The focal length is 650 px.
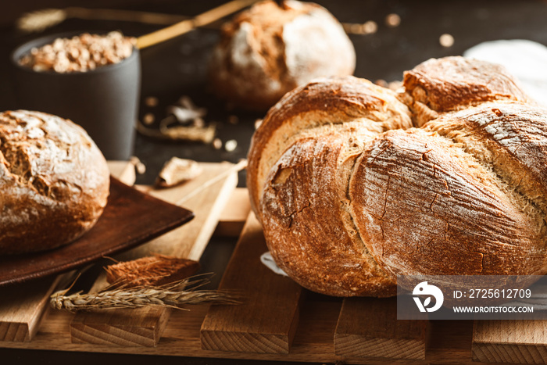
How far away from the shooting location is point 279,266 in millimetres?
1395

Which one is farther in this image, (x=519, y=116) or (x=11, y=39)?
(x=11, y=39)

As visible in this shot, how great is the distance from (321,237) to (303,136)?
259 mm

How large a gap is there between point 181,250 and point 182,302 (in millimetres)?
285

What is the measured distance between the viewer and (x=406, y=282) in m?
1.25

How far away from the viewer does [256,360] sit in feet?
4.28

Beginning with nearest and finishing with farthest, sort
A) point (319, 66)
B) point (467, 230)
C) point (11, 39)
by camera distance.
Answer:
point (467, 230)
point (319, 66)
point (11, 39)

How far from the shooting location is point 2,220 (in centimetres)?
148

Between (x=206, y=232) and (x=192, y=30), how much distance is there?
7.18 feet

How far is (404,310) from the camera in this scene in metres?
1.29

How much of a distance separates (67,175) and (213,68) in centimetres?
141

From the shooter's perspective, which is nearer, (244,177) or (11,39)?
(244,177)

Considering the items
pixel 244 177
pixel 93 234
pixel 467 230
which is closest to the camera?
pixel 467 230

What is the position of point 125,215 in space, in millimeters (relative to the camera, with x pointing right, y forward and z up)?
(-386, 1698, -86)

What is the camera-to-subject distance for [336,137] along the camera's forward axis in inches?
52.9

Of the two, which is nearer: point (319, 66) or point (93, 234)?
point (93, 234)

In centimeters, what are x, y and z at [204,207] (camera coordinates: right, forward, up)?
(-19, 179, -7)

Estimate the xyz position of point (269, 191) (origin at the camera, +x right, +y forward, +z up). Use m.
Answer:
(-0.01, 1.35, -0.02)

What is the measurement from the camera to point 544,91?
225cm

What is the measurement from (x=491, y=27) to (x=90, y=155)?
252 centimetres

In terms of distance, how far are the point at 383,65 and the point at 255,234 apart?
1.70 meters

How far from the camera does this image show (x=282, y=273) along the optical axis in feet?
4.83

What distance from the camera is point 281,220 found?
4.31ft
